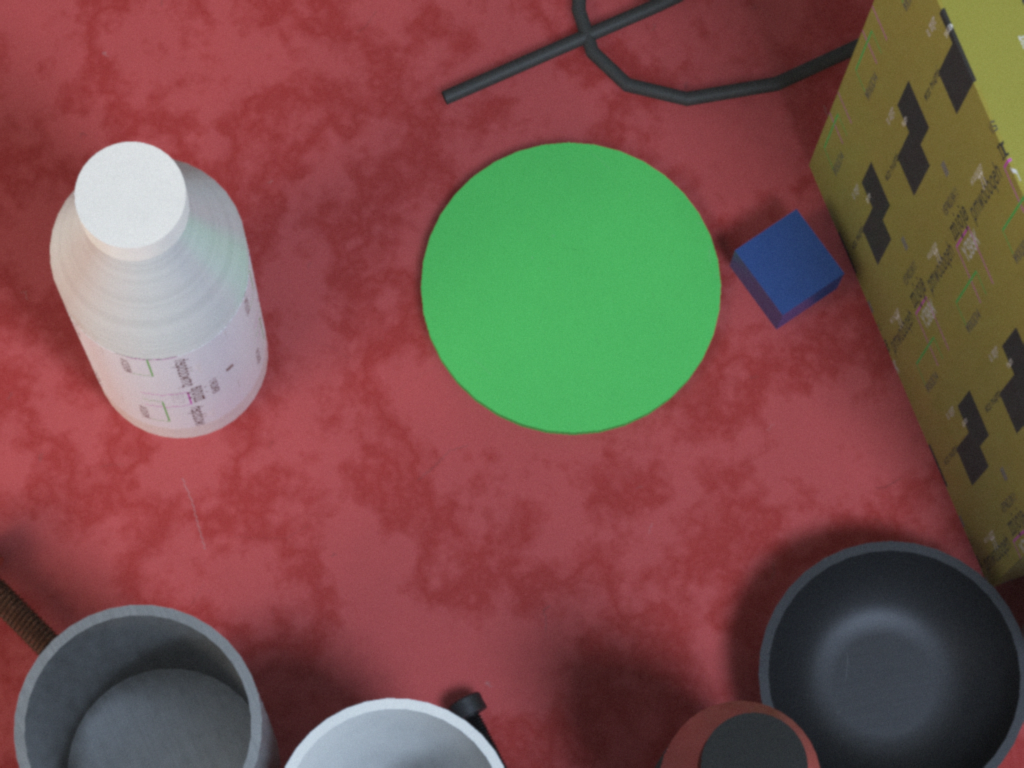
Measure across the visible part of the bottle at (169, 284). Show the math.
True size: about 5.6 cm
Endpoints: (74, 326), (248, 251)
Apparent size = sqrt((248 - 74)^2 + (326 - 251)^2) = 189 px
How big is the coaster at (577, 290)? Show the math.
True size: about 9.8 cm
Endpoints: (426, 252), (715, 325)
Apparent size = sqrt((715 - 426)^2 + (325 - 252)^2) = 298 px
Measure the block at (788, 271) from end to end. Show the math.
True size: about 2.9 cm
Endpoints: (760, 233), (812, 304)
Apparent size = sqrt((812 - 760)^2 + (304 - 233)^2) = 88 px
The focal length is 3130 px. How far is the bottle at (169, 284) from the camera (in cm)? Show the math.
Distance = focal length * true size / apparent size = 3130 * 5.6 / 189 = 92.7 cm
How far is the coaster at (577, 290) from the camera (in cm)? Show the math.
Distance = focal length * true size / apparent size = 3130 * 9.8 / 298 = 102.9 cm
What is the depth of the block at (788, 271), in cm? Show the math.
Distance = focal length * true size / apparent size = 3130 * 2.9 / 88 = 103.1 cm
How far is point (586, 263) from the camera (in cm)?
102.9
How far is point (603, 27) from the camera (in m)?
1.05
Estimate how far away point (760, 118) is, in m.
1.05
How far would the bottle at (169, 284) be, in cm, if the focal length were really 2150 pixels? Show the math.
Distance = focal length * true size / apparent size = 2150 * 5.6 / 189 = 63.7 cm
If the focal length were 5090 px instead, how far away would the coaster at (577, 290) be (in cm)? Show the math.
Distance = focal length * true size / apparent size = 5090 * 9.8 / 298 = 167.4 cm
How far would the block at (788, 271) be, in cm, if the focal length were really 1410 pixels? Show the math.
Distance = focal length * true size / apparent size = 1410 * 2.9 / 88 = 46.5 cm
